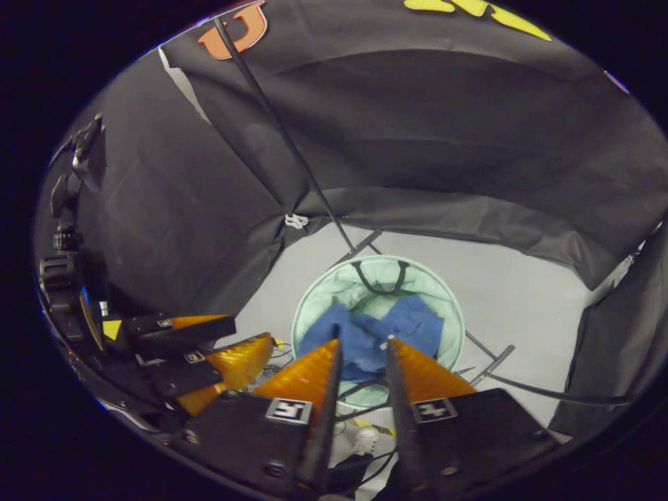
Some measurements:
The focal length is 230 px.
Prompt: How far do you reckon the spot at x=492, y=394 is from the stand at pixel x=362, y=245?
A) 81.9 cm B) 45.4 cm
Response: A) 81.9 cm

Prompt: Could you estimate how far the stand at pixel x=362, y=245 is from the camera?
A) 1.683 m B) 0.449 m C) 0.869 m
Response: C) 0.869 m

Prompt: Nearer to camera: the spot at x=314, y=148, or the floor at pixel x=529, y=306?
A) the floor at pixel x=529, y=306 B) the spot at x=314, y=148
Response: A) the floor at pixel x=529, y=306

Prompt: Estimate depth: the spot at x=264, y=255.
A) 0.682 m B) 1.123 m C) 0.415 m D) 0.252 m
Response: B) 1.123 m

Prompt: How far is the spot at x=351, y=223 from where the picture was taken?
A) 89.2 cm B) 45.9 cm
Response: A) 89.2 cm

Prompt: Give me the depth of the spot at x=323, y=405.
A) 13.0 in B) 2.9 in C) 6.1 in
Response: B) 2.9 in

